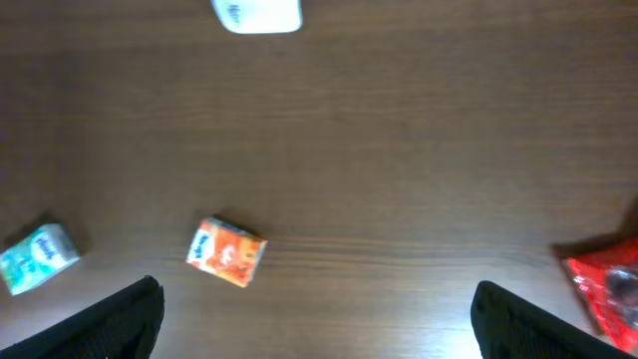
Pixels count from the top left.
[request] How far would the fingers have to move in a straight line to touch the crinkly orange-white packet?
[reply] 0.281 m
